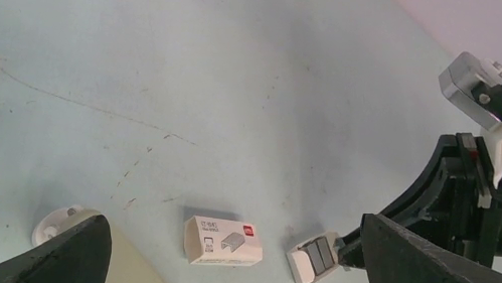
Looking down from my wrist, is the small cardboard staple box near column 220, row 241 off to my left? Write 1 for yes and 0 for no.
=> 1
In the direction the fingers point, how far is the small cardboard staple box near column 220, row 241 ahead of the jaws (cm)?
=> 7.1 cm.
